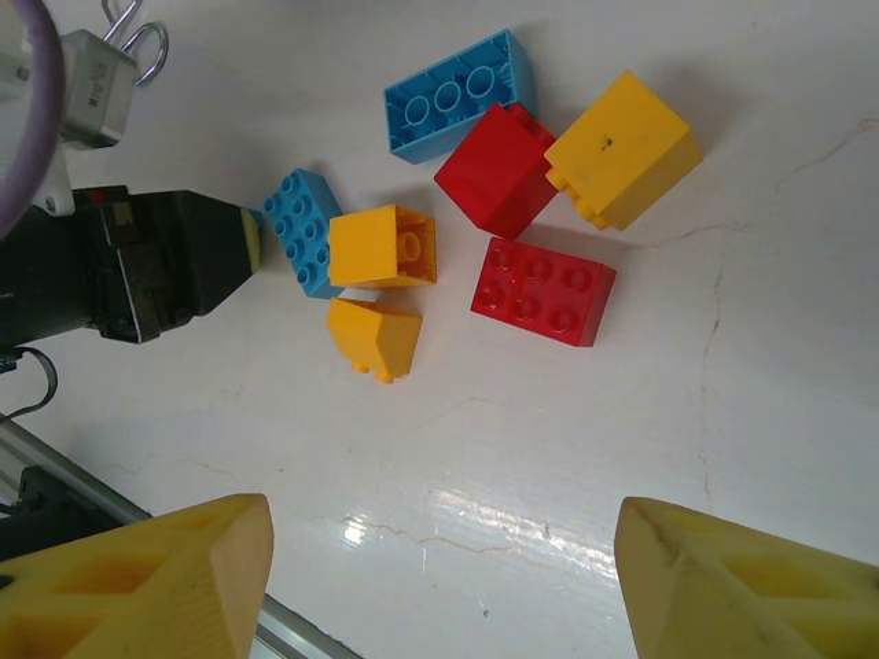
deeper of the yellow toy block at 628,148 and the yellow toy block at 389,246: the yellow toy block at 389,246
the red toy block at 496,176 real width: 4 cm
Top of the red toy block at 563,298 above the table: 2 cm
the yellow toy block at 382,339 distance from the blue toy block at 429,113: 10 cm
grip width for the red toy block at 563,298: 3 cm
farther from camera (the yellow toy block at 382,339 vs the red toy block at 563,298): the yellow toy block
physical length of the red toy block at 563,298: 5 cm
